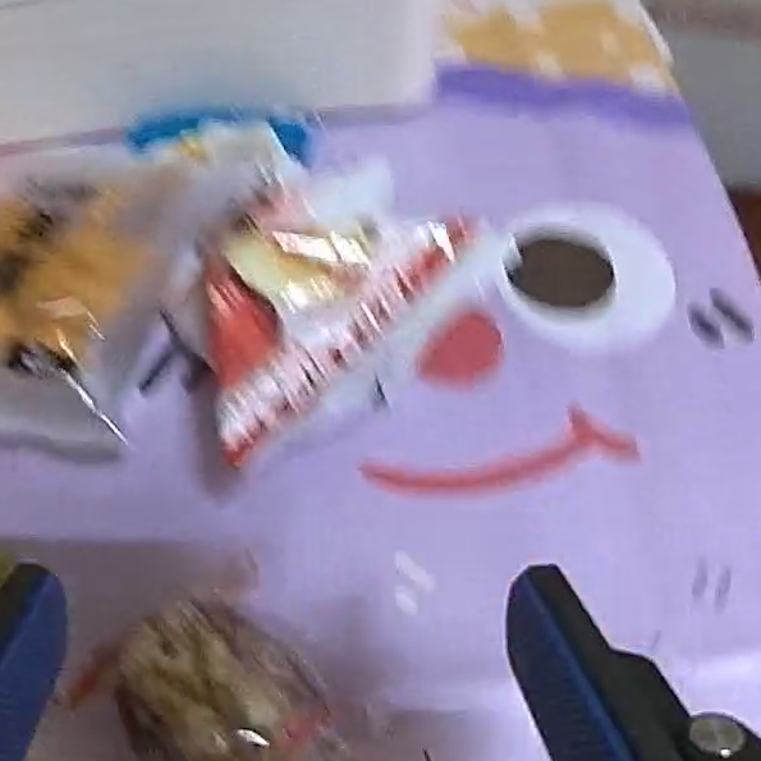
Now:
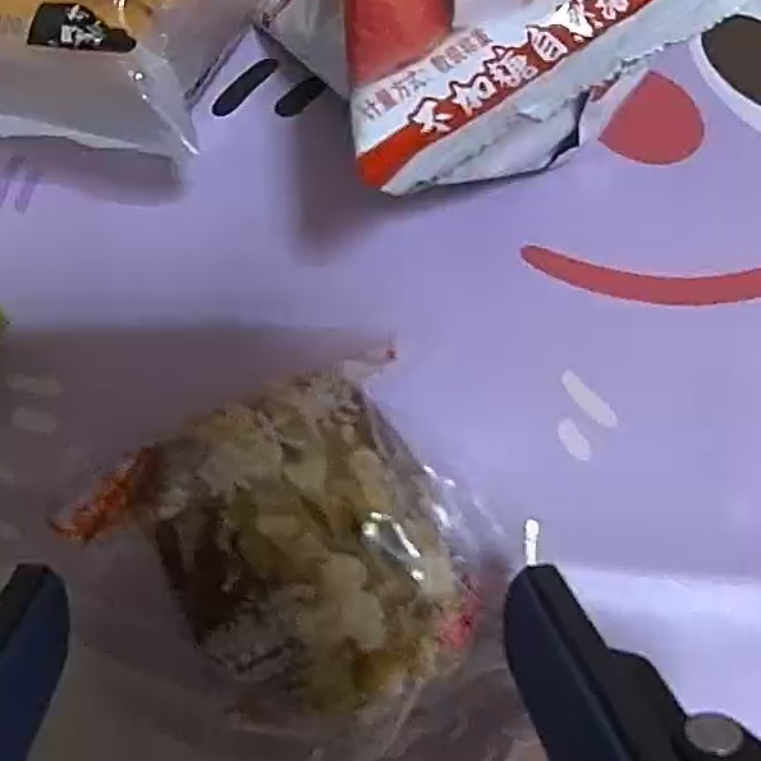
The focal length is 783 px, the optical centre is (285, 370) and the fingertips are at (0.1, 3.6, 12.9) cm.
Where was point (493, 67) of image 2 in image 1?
[310, 371]
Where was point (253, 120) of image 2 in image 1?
[166, 395]
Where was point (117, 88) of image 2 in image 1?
[68, 397]
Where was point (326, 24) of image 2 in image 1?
[207, 329]
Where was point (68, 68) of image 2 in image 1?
[32, 384]
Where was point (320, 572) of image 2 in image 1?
[184, 717]
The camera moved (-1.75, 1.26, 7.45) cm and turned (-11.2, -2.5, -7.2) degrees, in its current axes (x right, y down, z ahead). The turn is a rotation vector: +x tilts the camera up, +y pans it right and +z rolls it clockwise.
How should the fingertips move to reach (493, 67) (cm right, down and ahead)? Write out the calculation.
Match in image 1: (310, 371)
Lens distortion: too large to triangulate
Estimated depth ≈ 11.7 cm
Right of the camera ≈ 3.4 cm
Down from the camera ≈ -4.9 cm
From the fingertips = (right, down, depth) − fingertips = (3.4, -4.9, 11.7) − (0.1, 3.6, 12.9) = (3.3, -8.5, -1.2) cm
Would closing now pinch that exact spot? no
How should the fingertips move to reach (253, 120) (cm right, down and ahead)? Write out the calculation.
Match in image 1: (166, 395)
Lens distortion: too large to triangulate
Estimated depth ≈ 17.6 cm
Right of the camera ≈ -0.7 cm
Down from the camera ≈ -5.8 cm
From the fingertips = (right, down, depth) − fingertips = (-0.7, -5.8, 17.6) − (0.1, 3.6, 12.9) = (-0.8, -9.4, 4.7) cm
Would closing now pinch that exact spot? no
